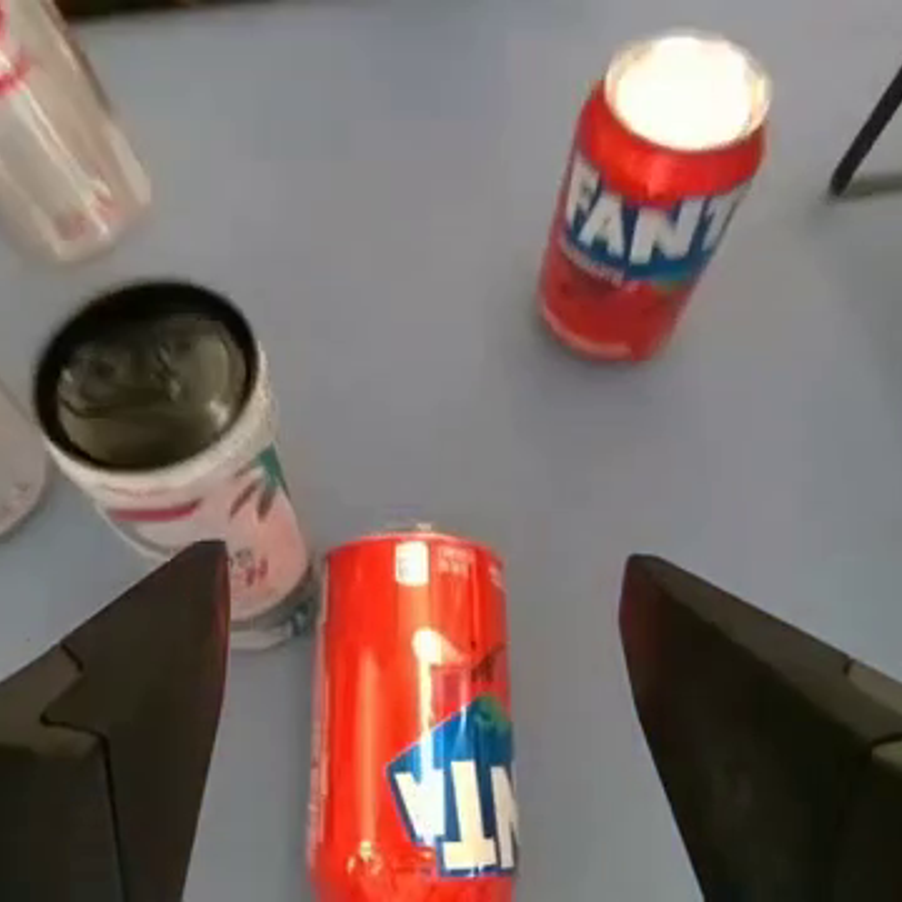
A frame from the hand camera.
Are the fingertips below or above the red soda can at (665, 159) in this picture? The fingertips appear below the red soda can at (665, 159) in the picture.
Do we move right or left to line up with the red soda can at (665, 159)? My answer: right.
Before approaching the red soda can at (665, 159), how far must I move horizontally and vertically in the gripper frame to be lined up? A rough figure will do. Shift 9 centimeters right and 5 centimeters up.
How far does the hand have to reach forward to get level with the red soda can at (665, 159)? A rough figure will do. 19 centimeters forward.
